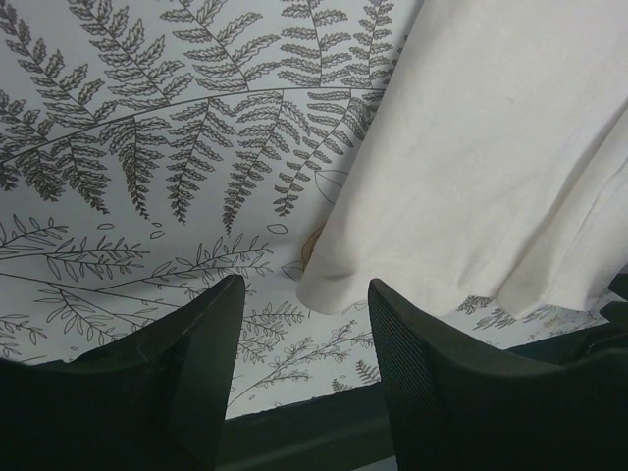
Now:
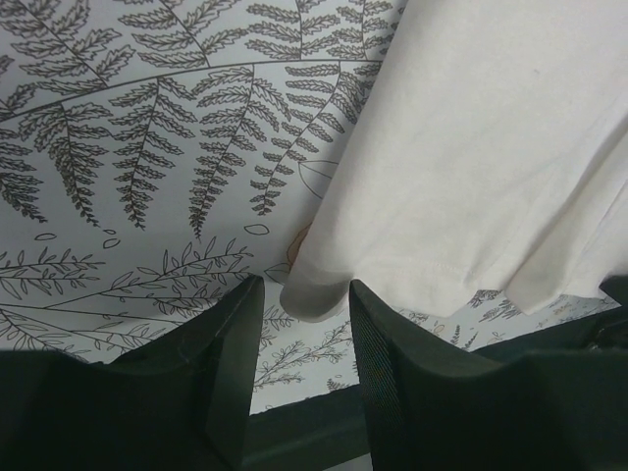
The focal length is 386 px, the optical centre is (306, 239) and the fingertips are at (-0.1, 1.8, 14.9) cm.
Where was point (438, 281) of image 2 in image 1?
[434, 283]
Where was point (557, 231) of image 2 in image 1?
[541, 241]
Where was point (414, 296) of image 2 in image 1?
[413, 297]
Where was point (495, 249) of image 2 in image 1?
[483, 256]
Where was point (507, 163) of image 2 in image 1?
[490, 177]
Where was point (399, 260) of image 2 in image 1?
[400, 261]
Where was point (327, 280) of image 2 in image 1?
[338, 278]
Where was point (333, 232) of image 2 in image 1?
[344, 231]
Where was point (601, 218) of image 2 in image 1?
[578, 229]
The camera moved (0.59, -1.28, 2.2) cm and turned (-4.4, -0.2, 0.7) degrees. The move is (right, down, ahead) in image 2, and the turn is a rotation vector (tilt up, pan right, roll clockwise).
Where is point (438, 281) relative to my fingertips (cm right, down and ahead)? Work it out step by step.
In image 1: (434, 283)
Lens distortion: small
With the camera's turn undone = (434, 283) rotated by (4.4, 0.2, -0.7) degrees = (435, 252)
Disparity in y = 252 - 281 = -29 px
Pixels from centre = 252 - 239 = 13 px
Depth = (focal length · move down - pixels from centre · move ahead) / disparity = (386 · (-1.28) - 13 · 2.2) / (-29) = (-494.08 - 28.6) / (-29) = -522.68 / (-29) = 18.0 cm
Right of the camera = (x - centre x) · depth / focal length = (438 - 306) · 18.0 / 386 = 6.2 cm
Down from the camera = (y - centre y) · depth / focal length = (281 - 239) · 18.0 / 386 = 2.0 cm
Offset = (right, down, depth) - fingertips = (6.2, 2.0, 18.0) - (-0.1, 1.8, 14.9) = (6.3, 0.2, 3.1) cm
Is that point where the fingertips would close? no
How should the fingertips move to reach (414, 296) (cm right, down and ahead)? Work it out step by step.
In image 1: (413, 297)
Lens distortion: small
With the camera's turn undone = (413, 297) rotated by (4.4, 0.2, -0.7) degrees = (414, 266)
Disparity in y = 266 - 296 = -30 px
Pixels from centre = 266 - 239 = 27 px
Depth = (focal length · move down - pixels from centre · move ahead) / disparity = (386 · (-1.28) - 27 · 2.2) / (-30) = (-494.08 - 59.4) / (-30) = -553.48 / (-30) = 18.4 cm
Right of the camera = (x - centre x) · depth / focal length = (414 - 306) · 18.4 / 386 = 5.1 cm
Down from the camera = (y - centre y) · depth / focal length = (296 - 239) · 18.4 / 386 = 2.7 cm
Offset = (right, down, depth) - fingertips = (5.1, 2.7, 18.4) - (-0.1, 1.8, 14.9) = (5.2, 0.9, 3.5) cm
Is that point where the fingertips would close? no
